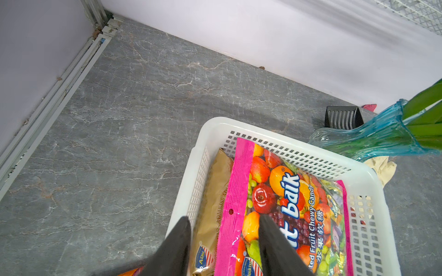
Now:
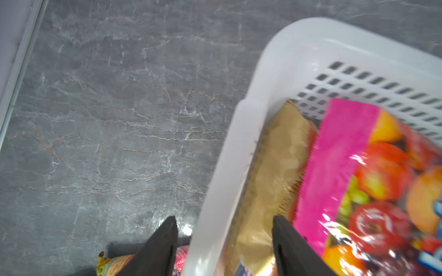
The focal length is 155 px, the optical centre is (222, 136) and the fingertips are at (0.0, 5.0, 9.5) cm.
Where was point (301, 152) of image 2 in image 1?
[227, 174]
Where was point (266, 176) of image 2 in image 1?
[211, 191]
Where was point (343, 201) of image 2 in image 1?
[248, 187]
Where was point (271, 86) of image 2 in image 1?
[205, 140]
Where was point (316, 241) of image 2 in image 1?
[239, 213]
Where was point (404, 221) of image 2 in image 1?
[271, 192]
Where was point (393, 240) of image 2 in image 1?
[269, 202]
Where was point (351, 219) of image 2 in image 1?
[252, 196]
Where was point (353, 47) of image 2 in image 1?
[234, 126]
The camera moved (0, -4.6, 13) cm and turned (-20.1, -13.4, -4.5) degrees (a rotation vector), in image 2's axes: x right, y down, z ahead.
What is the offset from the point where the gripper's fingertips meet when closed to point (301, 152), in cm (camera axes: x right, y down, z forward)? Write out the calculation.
Match in image 1: (227, 174)
Lens distortion: small
Without the rotation = (227, 174) rotated by (20.1, 13.4, 4.5) degrees = (263, 121)
Parallax in x = 263 - 301 = -38 px
Pixels from centre = 263 - 222 = 41 px
Depth = (focal length * move right - pixels from centre * move ahead) / parallax = (155 * 0 - 41 * 13) / (-38) = (0 - 533) / (-38) = -533 / (-38) = 14.0 cm
Right of the camera = (x - centre x) * depth / focal length = (301 - 222) * 14.0 / 155 = 7.1 cm
Down from the camera = (y - centre y) * depth / focal length = (152 - 136) * 14.0 / 155 = 1.4 cm
From the fingertips = (right, down, depth) - fingertips = (7.1, 1.4, 14.0) - (0.0, 5.0, 9.5) = (7.1, -3.6, 4.5) cm
Would the fingertips close on that exact spot? no
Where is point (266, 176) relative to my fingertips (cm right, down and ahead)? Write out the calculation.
Match in image 1: (211, 191)
Lens distortion: small, but non-square pixels can throw off triangulation
Depth ≈ 15.1 cm
Right of the camera ≈ 4.3 cm
Down from the camera ≈ 3.7 cm
From the fingertips = (right, down, depth) - fingertips = (4.3, 3.7, 15.1) - (0.0, 5.0, 9.5) = (4.3, -1.3, 5.6) cm
Would the fingertips close on that exact spot? no
